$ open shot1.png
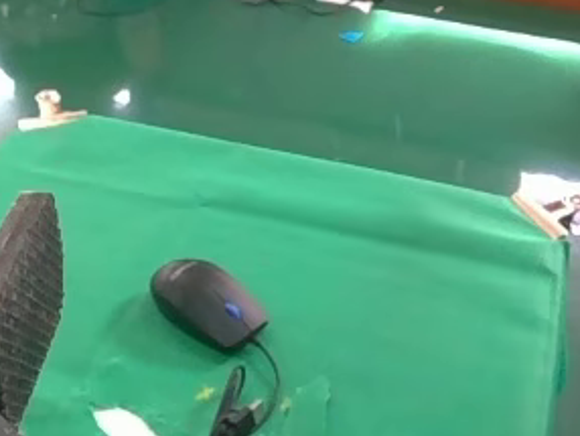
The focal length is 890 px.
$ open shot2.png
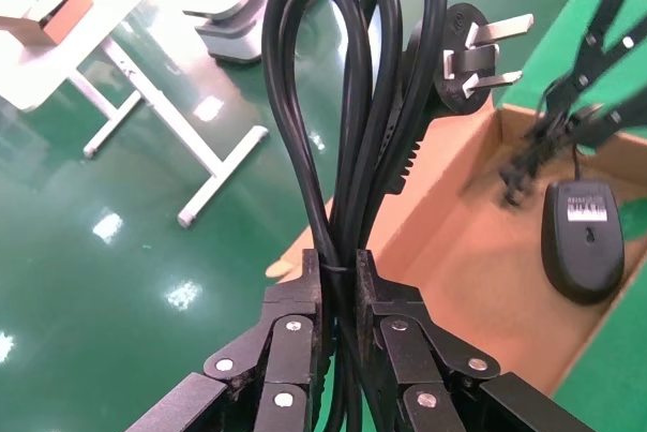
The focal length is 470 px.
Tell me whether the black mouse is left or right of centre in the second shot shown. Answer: right
